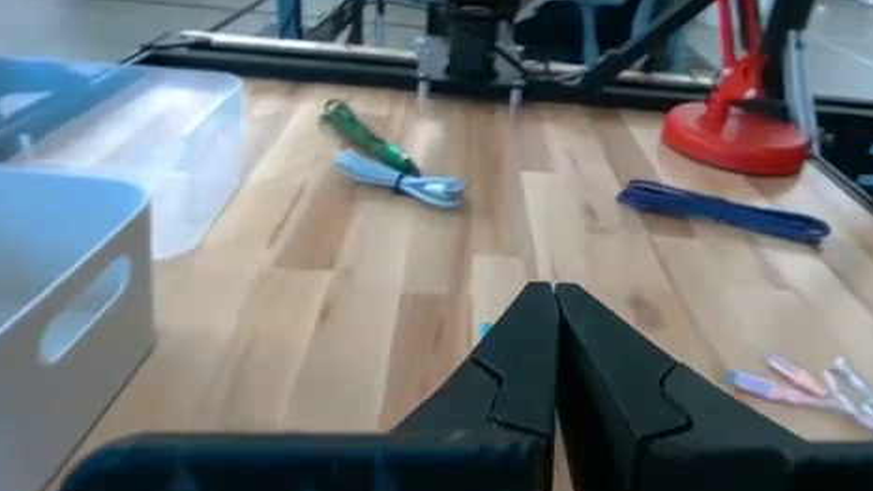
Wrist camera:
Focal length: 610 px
1. What side-to-side motion aligns the claw with the white bin located at <21, 242>? In inches, please.
left 9.9
2. what's the forward distance to the white bin located at <21, 242> from the fingertips along the gripper's pointing direction
In inches, please. Just the number.
7.2
